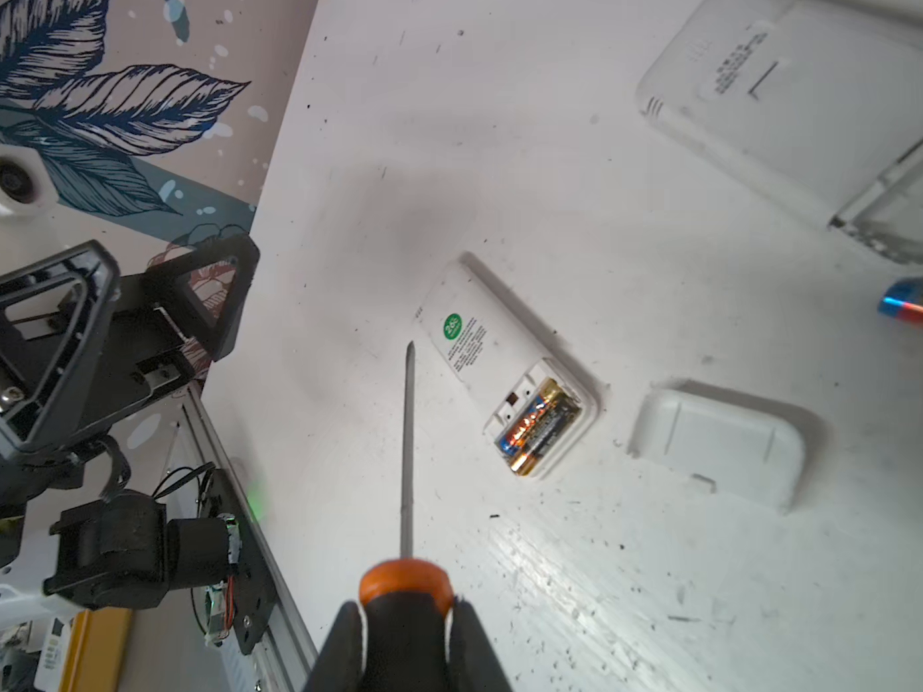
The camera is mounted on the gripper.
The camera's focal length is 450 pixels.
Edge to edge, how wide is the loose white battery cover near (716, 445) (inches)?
It's about 1.2 inches across.

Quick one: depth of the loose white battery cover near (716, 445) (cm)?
It's about 17.1 centimeters away.

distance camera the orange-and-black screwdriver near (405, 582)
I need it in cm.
It's 8.5 centimeters away.

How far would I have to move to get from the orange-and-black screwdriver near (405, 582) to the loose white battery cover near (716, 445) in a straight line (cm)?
Close to 14.7 centimeters.

